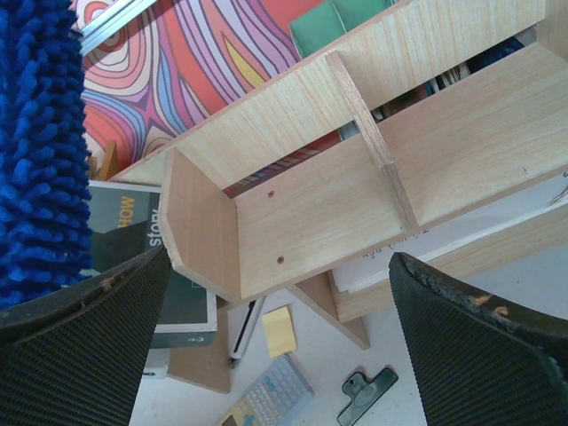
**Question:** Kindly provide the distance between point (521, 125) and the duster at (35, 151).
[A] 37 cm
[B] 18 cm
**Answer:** A

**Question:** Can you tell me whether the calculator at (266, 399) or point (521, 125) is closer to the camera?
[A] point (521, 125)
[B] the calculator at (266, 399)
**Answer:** A

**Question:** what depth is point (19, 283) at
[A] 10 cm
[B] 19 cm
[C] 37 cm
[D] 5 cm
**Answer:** B

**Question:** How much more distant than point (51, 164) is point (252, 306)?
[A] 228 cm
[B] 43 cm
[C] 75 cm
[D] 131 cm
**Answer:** B

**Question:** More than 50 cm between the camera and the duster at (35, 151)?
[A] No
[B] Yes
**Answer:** A

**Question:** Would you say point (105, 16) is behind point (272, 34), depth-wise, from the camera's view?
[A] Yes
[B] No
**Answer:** B

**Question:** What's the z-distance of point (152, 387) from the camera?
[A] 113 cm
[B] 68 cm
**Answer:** B

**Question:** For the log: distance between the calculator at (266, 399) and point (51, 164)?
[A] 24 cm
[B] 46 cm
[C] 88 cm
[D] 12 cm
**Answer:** B

